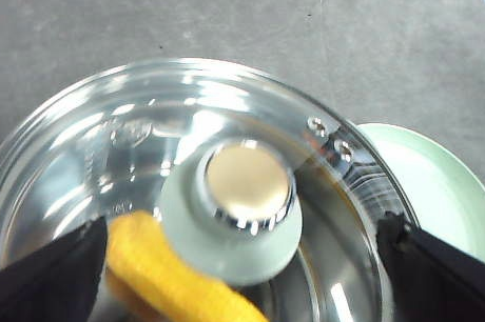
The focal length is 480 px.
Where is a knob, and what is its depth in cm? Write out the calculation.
Location: (241, 197)
Opposite edges: (204, 155), (285, 215)
Apparent span = √((285 − 204)² + (215 − 155)²) = 101 px
Physical span ≈ 4.5 cm
Distance from the camera = focal length × physical span / apparent span = 480 × 4.5 / 101 = 21.4 cm
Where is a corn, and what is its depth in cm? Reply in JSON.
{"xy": [189, 296], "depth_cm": 28.0}
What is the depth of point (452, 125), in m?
0.60
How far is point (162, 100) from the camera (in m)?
0.33
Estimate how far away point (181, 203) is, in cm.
21.9
